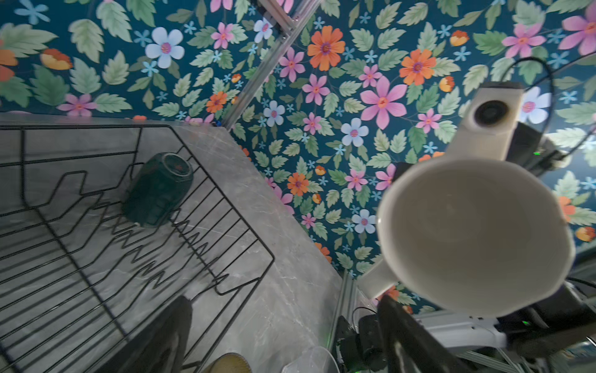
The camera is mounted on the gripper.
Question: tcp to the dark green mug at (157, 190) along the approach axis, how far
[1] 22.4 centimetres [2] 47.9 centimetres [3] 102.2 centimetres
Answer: 1

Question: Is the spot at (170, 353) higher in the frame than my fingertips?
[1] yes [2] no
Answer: 2

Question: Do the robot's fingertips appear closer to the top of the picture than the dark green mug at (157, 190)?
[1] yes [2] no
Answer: 2

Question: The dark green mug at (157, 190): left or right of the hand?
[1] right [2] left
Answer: 2

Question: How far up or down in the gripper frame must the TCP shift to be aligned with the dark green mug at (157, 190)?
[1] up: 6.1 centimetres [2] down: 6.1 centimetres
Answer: 2

